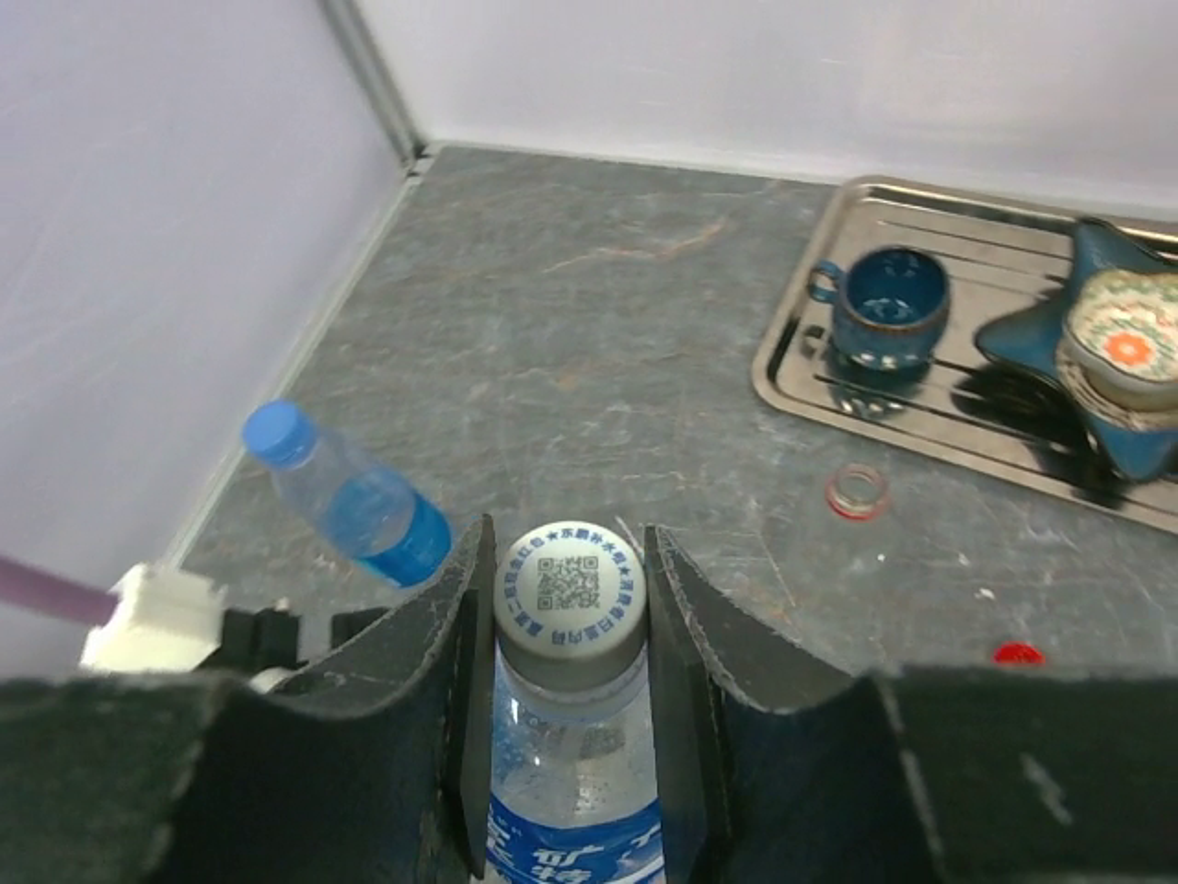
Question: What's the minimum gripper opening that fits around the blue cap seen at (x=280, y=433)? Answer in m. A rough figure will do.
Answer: Something like 0.04 m.

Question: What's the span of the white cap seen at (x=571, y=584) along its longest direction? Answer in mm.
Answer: About 31 mm.

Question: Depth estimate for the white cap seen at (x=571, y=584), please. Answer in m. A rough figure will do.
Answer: About 0.13 m from the camera.

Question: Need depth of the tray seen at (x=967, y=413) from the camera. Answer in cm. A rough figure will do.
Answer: Maybe 53 cm.

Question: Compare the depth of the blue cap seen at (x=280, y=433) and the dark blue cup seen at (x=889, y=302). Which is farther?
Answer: I'd go with the dark blue cup.

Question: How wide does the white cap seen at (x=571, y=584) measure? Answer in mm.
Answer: 21 mm wide.

